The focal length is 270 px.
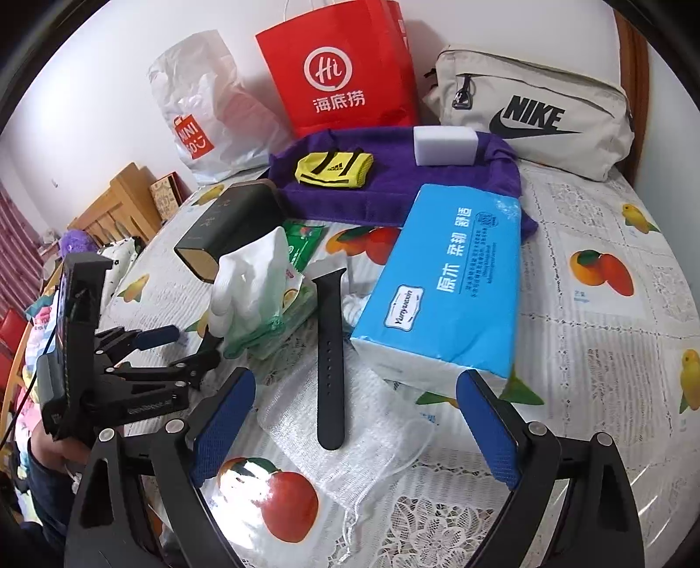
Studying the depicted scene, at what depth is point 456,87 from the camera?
305 millimetres

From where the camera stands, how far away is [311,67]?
32.1cm

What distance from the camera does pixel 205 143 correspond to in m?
0.39

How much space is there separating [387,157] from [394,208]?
0.17 meters

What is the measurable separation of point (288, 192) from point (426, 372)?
25.6 centimetres

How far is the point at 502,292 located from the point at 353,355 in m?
0.11

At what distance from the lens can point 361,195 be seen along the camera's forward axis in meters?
0.26

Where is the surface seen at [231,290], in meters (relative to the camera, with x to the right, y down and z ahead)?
(-0.085, -0.005, 0.170)

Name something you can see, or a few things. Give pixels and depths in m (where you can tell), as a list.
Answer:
- long strap (330, 354): 0.187 m
- mesh pouch (350, 437)
- tissue pack (446, 279): 0.146 m

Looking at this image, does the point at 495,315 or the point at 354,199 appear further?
the point at 354,199

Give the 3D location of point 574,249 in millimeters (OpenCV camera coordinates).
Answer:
(218, -48, 201)

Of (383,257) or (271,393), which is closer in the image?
(271,393)

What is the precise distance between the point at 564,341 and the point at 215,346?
291 mm

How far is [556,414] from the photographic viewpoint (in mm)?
130

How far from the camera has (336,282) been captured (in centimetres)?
21.3

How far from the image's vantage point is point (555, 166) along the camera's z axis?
28.8 cm

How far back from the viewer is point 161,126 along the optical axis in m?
0.56

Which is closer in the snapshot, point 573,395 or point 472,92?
point 573,395
